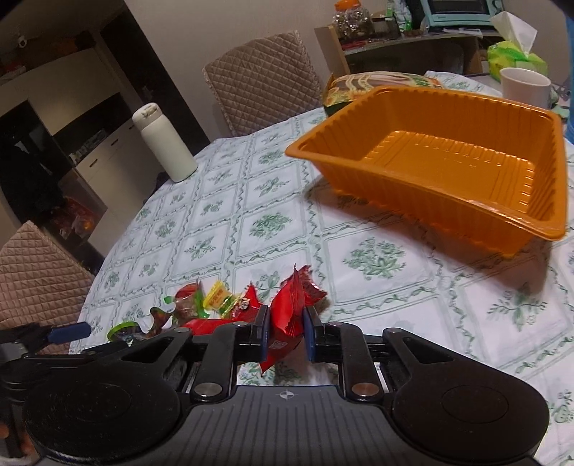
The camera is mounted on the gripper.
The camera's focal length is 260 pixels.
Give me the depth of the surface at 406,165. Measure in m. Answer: 0.290
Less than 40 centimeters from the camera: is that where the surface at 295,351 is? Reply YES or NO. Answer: YES
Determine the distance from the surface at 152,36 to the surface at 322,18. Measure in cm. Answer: 83.2
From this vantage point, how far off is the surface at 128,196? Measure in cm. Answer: 220.7
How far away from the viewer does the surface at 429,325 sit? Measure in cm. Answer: 16.8
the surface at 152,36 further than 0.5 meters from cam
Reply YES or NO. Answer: YES
